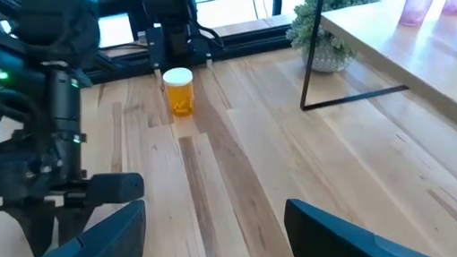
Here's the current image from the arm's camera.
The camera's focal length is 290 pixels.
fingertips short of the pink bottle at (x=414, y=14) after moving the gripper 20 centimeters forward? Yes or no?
Yes.
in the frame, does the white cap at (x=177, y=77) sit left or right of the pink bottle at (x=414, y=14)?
Left.
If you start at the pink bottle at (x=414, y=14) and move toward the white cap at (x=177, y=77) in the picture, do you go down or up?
Down.
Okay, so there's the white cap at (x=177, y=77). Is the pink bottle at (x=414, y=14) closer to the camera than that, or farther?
Closer.
